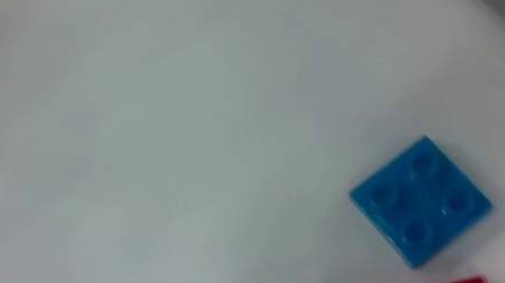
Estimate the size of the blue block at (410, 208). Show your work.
Physical size ≈ 3.2 cm
Edge pixels: (382, 232), (459, 169)
Size in pixels = √((459 - 382)² + (232 - 169)²) = 99 px
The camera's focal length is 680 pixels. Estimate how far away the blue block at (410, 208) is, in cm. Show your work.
Depth = focal length × physical size / size in pixels = 680 × 3.2 / 99 = 22.0 cm
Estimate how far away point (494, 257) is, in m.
0.225
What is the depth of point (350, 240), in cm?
23.8
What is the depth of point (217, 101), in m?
0.263
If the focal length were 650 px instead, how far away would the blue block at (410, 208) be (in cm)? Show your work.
Depth = focal length × physical size / size in pixels = 650 × 3.2 / 99 = 21.0 cm
